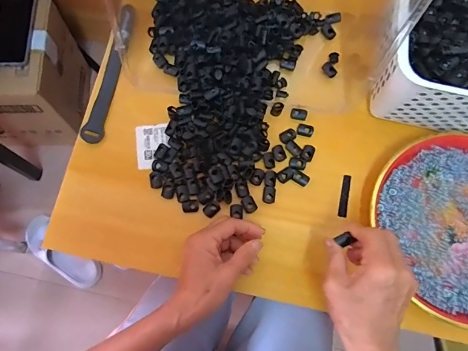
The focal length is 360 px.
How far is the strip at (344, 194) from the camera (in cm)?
44.6
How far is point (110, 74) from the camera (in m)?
0.469
